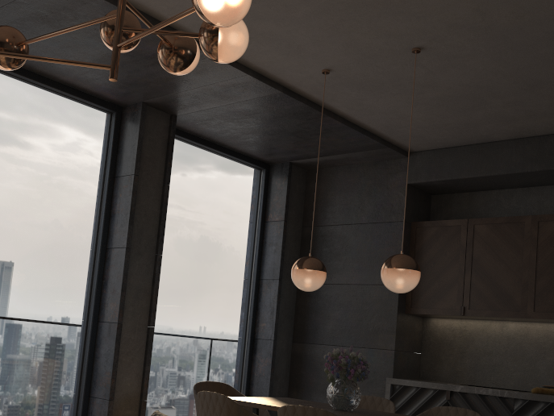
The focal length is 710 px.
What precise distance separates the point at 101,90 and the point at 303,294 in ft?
9.49

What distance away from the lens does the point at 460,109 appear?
557cm

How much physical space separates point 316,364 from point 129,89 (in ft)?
10.4

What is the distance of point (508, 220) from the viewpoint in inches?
242

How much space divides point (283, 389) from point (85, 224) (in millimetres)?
2684

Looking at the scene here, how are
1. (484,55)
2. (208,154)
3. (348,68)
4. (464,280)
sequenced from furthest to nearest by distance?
(208,154) > (464,280) > (348,68) > (484,55)

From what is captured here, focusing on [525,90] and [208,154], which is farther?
[208,154]

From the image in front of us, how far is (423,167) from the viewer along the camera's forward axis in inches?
262

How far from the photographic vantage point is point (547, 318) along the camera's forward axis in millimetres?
5757

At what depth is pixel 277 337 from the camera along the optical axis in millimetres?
7012

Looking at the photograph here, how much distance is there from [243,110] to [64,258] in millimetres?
1855

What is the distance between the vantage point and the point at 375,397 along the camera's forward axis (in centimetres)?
514

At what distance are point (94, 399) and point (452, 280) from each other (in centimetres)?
325

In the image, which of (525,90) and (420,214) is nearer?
(525,90)

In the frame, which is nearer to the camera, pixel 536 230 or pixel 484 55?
pixel 484 55

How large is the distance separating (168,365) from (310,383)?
151cm

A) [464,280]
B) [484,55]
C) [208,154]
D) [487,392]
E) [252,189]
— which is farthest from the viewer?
[252,189]

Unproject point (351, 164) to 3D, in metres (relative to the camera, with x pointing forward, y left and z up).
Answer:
(7.19, -0.74, 0.42)

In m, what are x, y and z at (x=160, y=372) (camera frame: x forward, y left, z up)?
(6.18, 1.03, -1.45)

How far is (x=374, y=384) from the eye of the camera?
255 inches

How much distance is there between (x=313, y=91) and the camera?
215 inches

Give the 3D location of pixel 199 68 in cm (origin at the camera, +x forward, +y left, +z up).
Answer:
(507, 54, 97)

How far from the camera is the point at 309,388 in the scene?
22.7 feet
